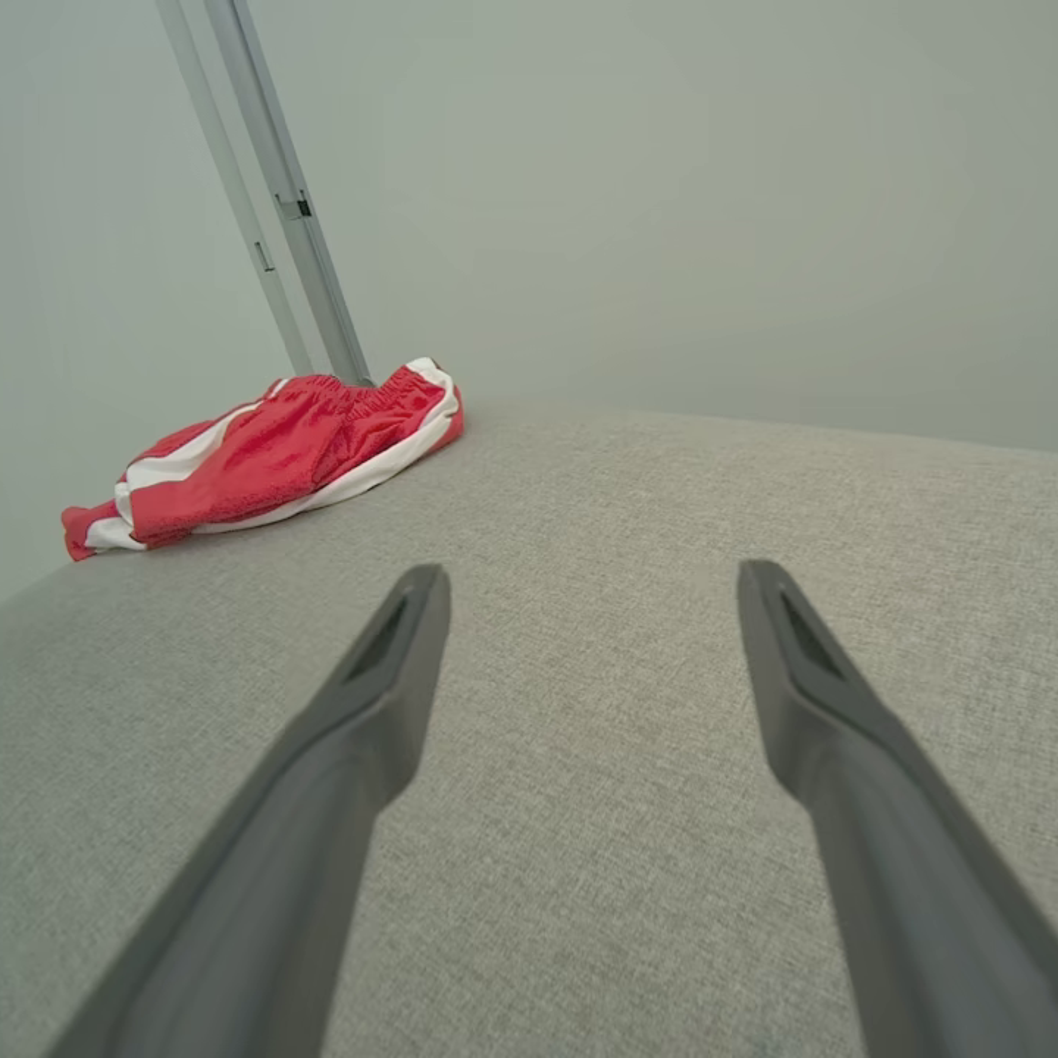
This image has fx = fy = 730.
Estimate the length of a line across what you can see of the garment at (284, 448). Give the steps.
Actual span ≈ 27.0 cm
Opposite edges: (62, 519), (458, 393)
Span in the image = √((458 - 62)² + (519 - 393)²) = 416 px
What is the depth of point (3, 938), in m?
0.233
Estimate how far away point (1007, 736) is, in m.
0.209
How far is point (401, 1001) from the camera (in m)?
0.185
